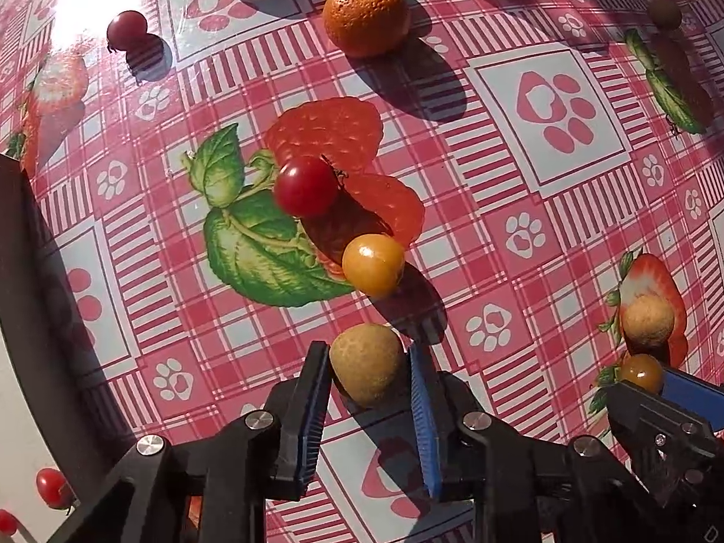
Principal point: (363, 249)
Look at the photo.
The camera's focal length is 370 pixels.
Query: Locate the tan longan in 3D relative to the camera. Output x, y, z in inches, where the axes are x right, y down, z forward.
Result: (0.0, 1.3, 4.1)
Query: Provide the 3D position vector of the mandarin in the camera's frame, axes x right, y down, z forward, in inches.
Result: (-0.1, -3.6, 4.6)
